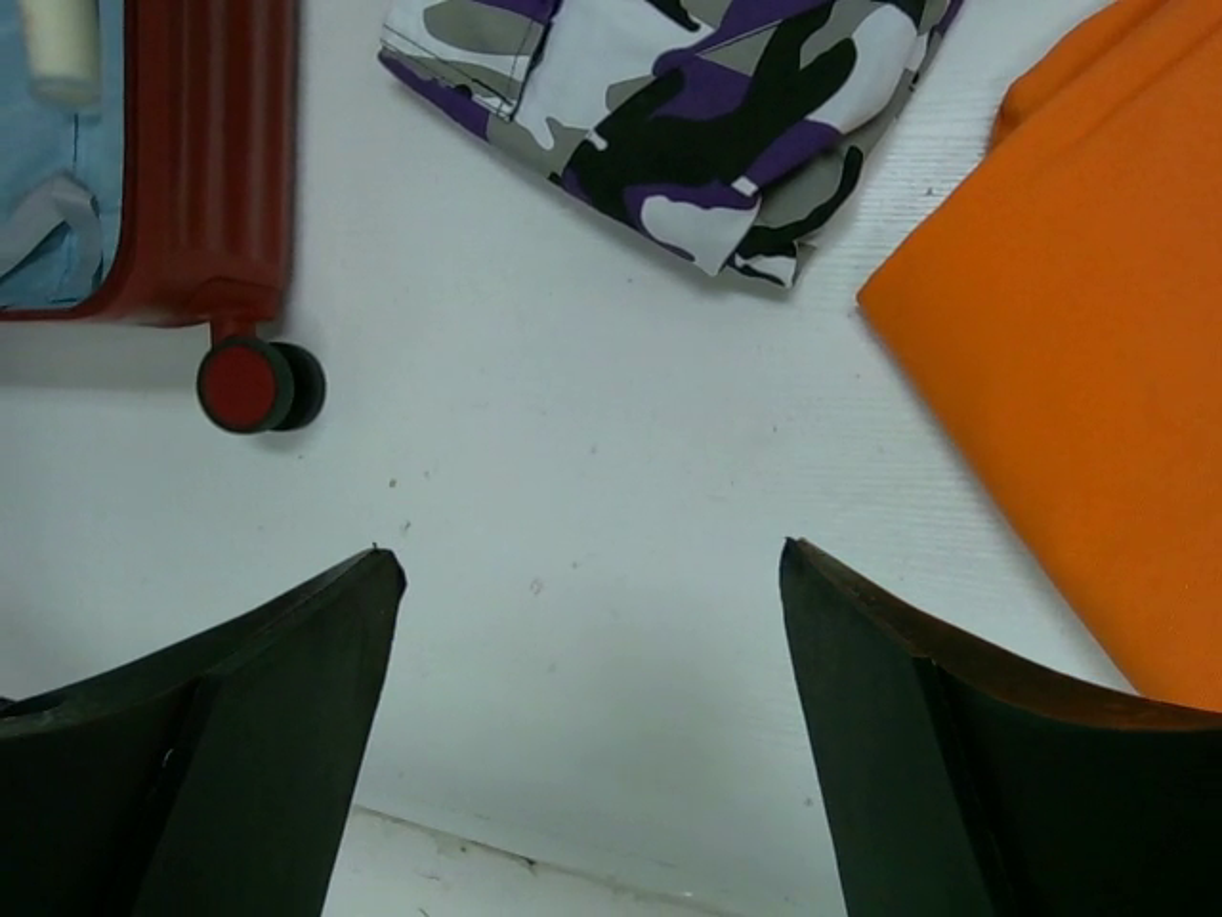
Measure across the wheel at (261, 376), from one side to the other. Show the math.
Actual size ≈ 5.0 cm
Edge pixels: (261, 341), (261, 430)
Size in the image = 430 - 341 = 89 px
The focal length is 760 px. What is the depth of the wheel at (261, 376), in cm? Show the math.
Depth = focal length · actual size / size in the image = 760 · 5.0 / 89 = 42.7 cm
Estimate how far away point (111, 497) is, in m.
0.53
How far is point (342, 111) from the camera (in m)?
0.44
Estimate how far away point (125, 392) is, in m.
0.52
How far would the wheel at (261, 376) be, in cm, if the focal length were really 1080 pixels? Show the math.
Depth = focal length · actual size / size in the image = 1080 · 5.0 / 89 = 60.7 cm
